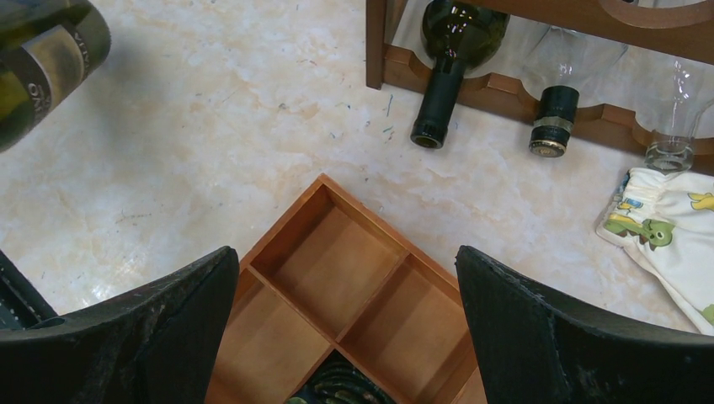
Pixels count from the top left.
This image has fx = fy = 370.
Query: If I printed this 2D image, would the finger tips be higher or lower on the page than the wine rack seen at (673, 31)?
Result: lower
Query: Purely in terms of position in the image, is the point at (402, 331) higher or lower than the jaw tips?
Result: lower
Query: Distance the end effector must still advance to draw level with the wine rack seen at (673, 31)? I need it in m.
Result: 0.133 m
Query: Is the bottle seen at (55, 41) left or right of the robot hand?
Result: left
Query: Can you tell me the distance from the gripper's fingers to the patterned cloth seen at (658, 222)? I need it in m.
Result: 0.278 m
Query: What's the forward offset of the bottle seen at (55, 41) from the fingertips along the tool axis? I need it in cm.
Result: 17.0 cm
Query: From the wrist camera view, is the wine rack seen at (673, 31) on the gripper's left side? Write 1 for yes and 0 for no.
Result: 0
